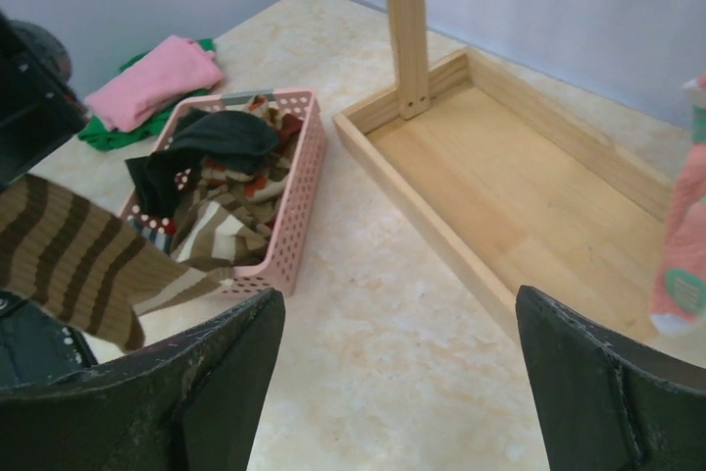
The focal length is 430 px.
Swiping the brown sock near x=76, y=262 away from the gripper: left or right, from the camera's view?
left
If this photo were printed on thin paper and viewed from the front, which side would the brown sock near x=76, y=262 be on, left or right?
left
